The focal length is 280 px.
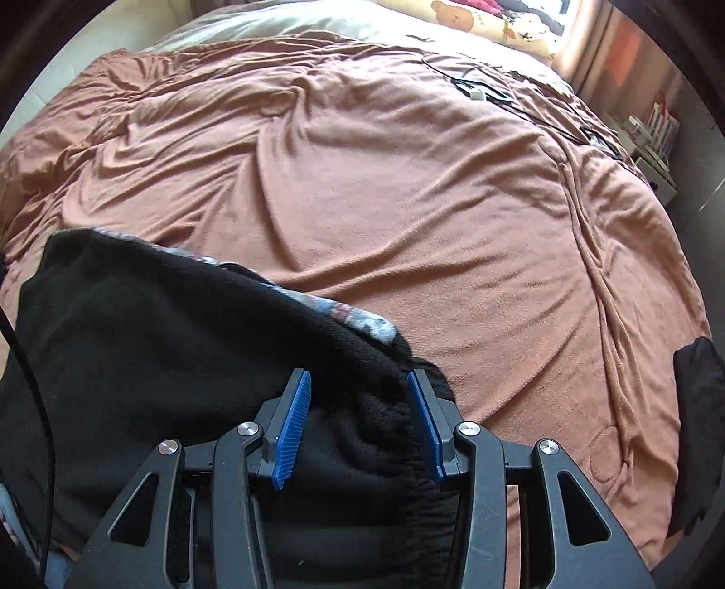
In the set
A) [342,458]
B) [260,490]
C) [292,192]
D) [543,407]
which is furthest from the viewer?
[292,192]

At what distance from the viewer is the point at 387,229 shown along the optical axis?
0.718 ft

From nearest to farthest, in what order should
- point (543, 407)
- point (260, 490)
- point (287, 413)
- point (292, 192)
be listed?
point (260, 490) → point (287, 413) → point (543, 407) → point (292, 192)

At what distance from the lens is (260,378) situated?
5.38 inches

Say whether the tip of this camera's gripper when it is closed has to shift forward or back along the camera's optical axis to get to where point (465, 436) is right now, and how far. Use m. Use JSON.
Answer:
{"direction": "back", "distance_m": 0.058}

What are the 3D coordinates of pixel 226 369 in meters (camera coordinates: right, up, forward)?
(-0.072, -0.034, 0.139)

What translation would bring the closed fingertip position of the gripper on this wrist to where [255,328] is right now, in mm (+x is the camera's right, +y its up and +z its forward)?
(-54, 26, 9)

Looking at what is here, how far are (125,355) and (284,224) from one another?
0.16 meters

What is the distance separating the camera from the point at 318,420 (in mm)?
134

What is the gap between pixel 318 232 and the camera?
0.22 m

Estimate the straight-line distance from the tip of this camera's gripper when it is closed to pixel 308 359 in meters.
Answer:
0.03

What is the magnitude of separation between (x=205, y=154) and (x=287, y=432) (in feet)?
1.07

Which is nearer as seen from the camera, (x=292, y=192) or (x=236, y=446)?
(x=236, y=446)

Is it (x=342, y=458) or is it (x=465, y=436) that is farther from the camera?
(x=342, y=458)

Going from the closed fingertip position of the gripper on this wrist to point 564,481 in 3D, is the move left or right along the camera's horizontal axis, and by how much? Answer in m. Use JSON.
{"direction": "right", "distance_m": 0.054}

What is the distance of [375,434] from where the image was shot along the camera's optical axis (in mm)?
121

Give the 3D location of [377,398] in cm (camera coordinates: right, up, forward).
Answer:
(0.8, -4.2, 12.7)

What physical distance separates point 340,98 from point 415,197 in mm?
203

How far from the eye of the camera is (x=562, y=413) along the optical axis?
163 mm

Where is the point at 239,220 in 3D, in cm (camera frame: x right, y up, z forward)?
(-10.7, 7.7, 23.0)

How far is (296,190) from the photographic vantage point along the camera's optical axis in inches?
9.63

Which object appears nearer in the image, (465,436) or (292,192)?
(465,436)

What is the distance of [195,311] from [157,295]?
0.04 meters

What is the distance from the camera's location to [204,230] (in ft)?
0.74

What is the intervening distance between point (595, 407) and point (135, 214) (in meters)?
0.48

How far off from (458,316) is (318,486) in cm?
14.6

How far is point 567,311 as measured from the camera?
0.19m
